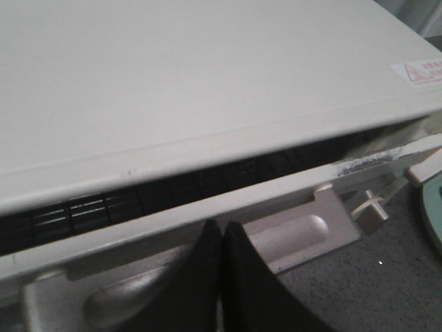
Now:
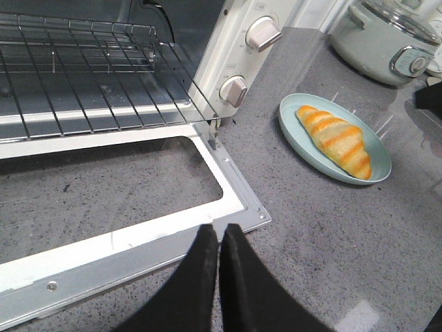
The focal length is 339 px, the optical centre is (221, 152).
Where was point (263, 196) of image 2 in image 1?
out of view
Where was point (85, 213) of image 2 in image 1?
out of view
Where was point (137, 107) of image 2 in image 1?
hidden
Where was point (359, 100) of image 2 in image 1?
out of view
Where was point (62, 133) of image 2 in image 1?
hidden
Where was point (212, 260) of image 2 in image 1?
on the gripper
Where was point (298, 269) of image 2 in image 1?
out of view
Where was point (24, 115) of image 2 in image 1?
hidden
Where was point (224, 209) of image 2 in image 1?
out of view
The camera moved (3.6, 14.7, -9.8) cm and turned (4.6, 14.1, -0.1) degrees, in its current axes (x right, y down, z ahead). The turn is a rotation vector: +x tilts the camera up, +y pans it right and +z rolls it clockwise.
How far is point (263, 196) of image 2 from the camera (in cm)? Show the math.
In image 1: out of view, so can't triangulate
Estimated depth ≈ 40.6 cm
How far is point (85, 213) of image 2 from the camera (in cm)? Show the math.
In image 1: out of view, so can't triangulate
Estimated depth ≈ 30.7 cm
